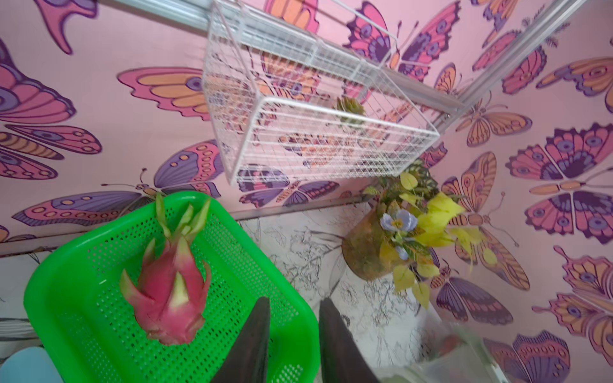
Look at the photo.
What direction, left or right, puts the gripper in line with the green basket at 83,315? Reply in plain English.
Horizontally, the green basket at 83,315 is offset from the gripper to the left.
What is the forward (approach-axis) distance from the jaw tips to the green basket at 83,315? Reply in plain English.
The along-axis distance from the fingertips to the green basket at 83,315 works out to 5.4 inches.
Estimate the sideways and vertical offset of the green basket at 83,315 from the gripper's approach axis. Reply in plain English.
The sideways and vertical offset from the gripper's axis to the green basket at 83,315 is 12.2 inches to the left and 8.2 inches down.
